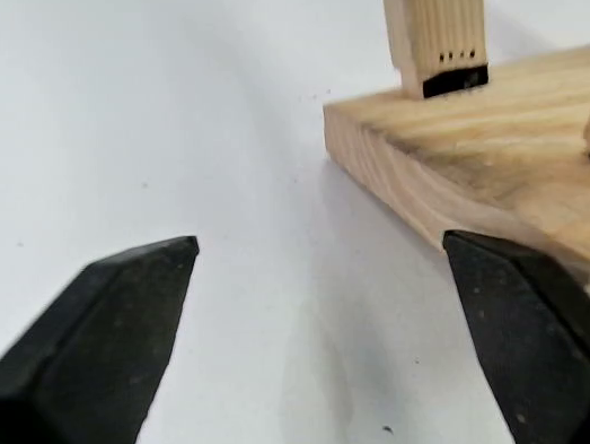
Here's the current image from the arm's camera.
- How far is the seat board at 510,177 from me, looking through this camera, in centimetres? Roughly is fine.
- About 9 centimetres.
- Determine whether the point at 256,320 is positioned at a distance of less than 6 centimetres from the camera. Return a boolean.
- False
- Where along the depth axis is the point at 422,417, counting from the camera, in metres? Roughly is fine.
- It's about 0.13 metres away.
